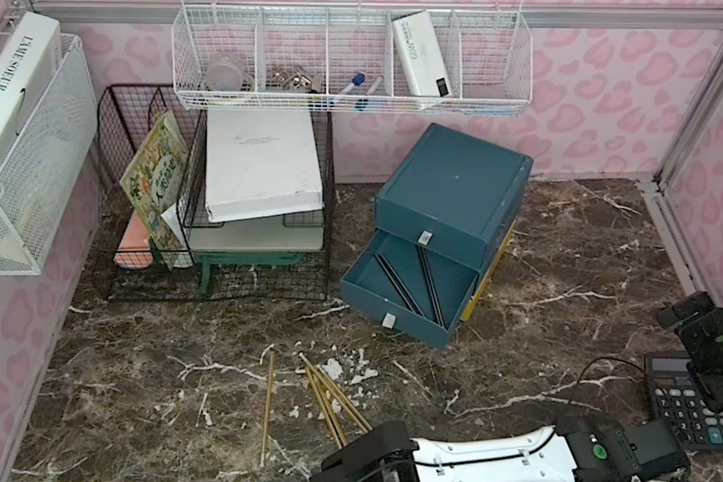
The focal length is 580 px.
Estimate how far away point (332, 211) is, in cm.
117.7
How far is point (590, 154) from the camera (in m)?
1.227
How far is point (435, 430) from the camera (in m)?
0.890
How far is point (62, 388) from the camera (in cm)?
94.7
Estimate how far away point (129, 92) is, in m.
1.060
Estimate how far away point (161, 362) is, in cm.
97.4
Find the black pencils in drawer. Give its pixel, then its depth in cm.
(404, 295), 95.1 cm
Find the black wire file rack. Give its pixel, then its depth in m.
(195, 203), 0.949 m
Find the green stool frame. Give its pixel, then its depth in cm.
(205, 260), 97.7 cm
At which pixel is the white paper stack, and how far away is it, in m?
(262, 166), 0.907 m
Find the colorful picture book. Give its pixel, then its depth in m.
(152, 182), 1.000 m
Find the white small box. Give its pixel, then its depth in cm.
(416, 33), 92.6 cm
